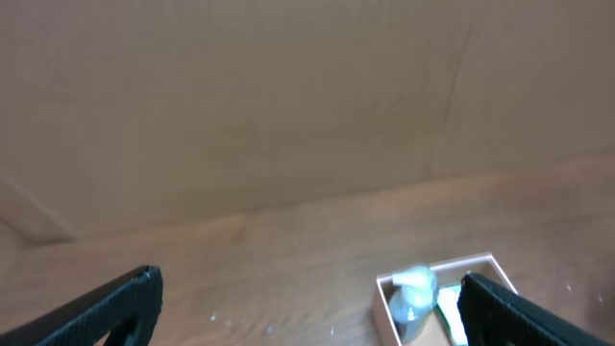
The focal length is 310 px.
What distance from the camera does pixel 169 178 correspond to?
1.997ft

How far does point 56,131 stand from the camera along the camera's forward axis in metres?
0.501

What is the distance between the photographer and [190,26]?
1.402 feet

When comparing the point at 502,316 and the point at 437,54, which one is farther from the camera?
the point at 437,54

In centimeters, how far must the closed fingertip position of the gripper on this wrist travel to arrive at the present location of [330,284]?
51.1

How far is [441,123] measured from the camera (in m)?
0.625

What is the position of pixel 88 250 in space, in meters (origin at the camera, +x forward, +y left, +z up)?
(0.667, 0.475, -0.165)

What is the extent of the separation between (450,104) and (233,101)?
15.87 inches

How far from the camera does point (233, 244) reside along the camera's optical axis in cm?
65.3

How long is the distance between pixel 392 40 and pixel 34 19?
0.490 meters

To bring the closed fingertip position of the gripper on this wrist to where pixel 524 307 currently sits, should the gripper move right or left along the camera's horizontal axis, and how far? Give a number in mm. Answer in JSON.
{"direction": "right", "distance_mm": 50}

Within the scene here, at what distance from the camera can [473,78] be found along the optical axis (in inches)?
22.12

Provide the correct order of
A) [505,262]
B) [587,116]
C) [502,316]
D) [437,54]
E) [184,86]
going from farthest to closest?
[587,116]
[505,262]
[437,54]
[184,86]
[502,316]

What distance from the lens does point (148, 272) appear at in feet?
0.293

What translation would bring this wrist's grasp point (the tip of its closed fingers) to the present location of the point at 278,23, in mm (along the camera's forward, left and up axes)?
(348, 43, 249)

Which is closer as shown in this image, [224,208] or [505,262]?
[505,262]

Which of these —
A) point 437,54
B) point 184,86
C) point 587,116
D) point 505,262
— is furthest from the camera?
point 587,116

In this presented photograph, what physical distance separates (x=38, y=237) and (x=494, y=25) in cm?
97.7

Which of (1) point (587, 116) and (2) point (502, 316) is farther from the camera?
(1) point (587, 116)

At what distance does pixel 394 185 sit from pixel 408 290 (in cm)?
34.4

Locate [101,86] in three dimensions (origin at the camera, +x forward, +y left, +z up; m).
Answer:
(0.463, 0.311, 0.131)

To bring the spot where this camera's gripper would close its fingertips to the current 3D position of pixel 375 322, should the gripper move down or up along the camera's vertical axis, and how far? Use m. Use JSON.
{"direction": "down", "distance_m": 0.215}

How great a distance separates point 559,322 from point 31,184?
0.754 metres

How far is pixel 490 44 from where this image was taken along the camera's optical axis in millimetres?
520

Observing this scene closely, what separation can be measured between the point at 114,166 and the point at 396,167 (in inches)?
22.23

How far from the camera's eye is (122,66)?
449mm

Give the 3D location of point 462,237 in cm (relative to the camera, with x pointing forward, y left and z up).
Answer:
(62.4, -30.9, -12.8)
